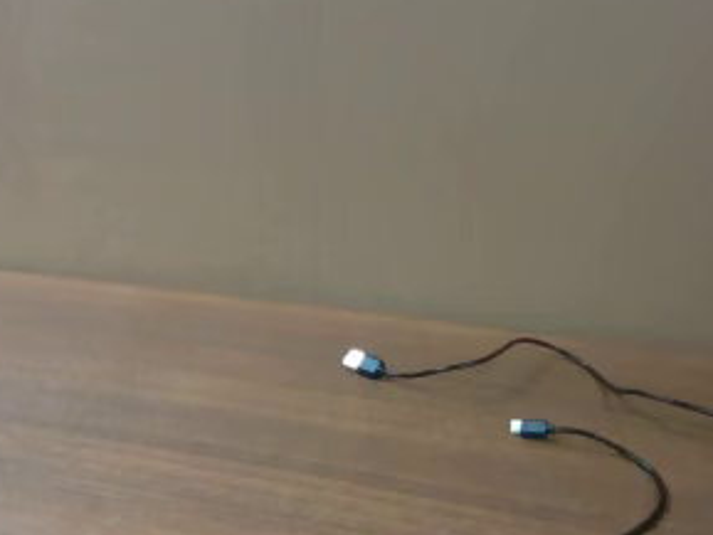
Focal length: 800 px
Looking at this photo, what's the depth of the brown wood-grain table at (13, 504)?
~16.3 inches.

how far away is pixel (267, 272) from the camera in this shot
~27.0 inches.

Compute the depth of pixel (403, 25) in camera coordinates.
~23.2 inches.

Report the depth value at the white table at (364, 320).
Not in frame.

